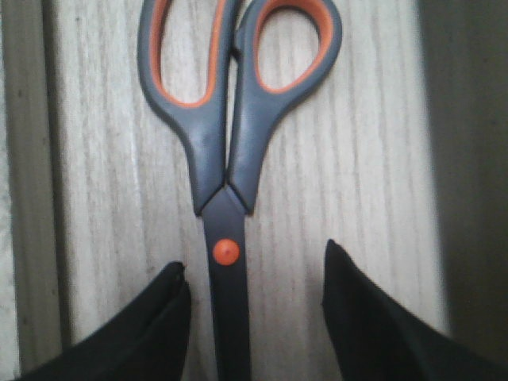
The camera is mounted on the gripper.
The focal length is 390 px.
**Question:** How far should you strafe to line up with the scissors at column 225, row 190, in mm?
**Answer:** Left by 14 millimetres

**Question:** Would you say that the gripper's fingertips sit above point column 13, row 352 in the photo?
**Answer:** Yes

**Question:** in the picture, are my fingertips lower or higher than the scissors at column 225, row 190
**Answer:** Lower

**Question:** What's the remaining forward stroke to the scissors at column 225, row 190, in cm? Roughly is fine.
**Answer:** Roughly 4 centimetres

